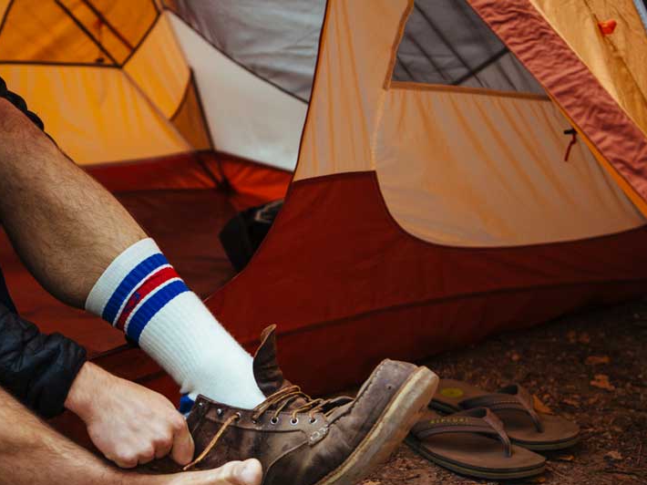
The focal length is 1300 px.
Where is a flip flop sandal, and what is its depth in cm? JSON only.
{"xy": [509, 413], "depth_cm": 165.0}
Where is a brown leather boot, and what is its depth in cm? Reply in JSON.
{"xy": [308, 442], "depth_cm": 127.6}
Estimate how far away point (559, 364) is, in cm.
187.2
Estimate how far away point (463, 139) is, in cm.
173.3
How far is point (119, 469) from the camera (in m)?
1.298
